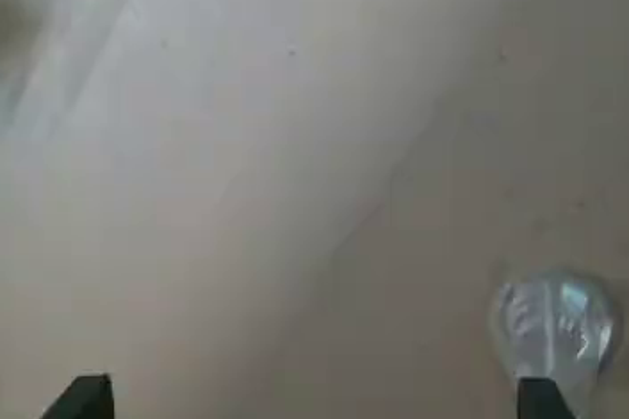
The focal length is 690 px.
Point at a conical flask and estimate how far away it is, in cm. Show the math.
Location: (558, 328)
Opposite edges: (492, 304), (608, 359)
Apparent size = √((608 - 492)² + (359 - 304)²) = 128 px
True size ≈ 9.2 cm
Depth = focal length · true size / apparent size = 690 · 9.2 / 128 = 49.6 cm
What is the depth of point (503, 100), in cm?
49.3
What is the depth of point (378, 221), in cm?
53.1
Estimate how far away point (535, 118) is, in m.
0.489
